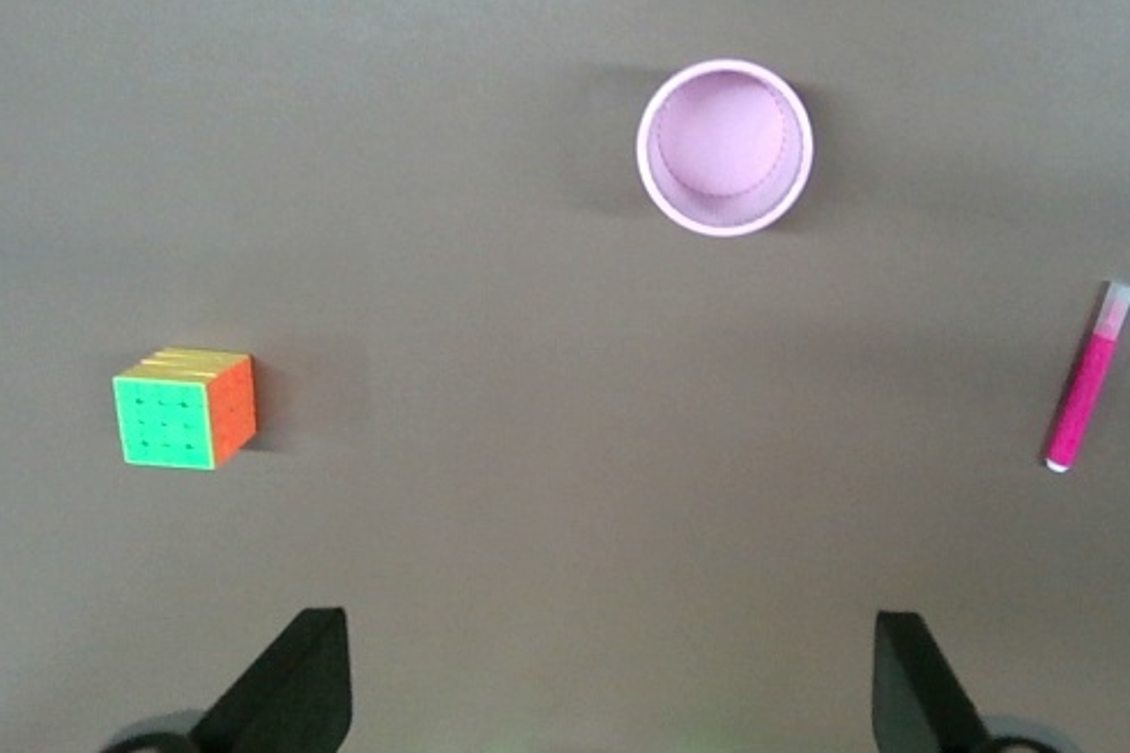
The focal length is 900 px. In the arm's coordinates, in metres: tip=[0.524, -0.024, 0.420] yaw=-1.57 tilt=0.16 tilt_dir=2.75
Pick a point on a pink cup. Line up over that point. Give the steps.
Pink cup: at (723, 148)
Where the gripper would land: (690, 272)
Error right in the picture ~ 0.022 m
Error up in the picture ~ 0.078 m
Picture right, in the arm's axes = (cos(yaw), sin(yaw)) = (cos(-1.57), sin(-1.57)) = (0.001, -1.000)
Picture up, in the arm's axes = (-sin(yaw), cos(yaw)) = (1.000, 0.001)
Move = error right * picture right + error up * picture up = 0.022 * (0.001, -1.000) + 0.078 * (1.000, 0.001) = (0.078, -0.022) m
Target = tip + move = (0.524, -0.024) + (0.078, -0.022) = (0.602, -0.046) m
Length of the move = sqrt(0.078**2 + (-0.022)**2) = 0.081 m
Lined up before the move (within 0.02 m)? 0.081 >= 0.02, so no
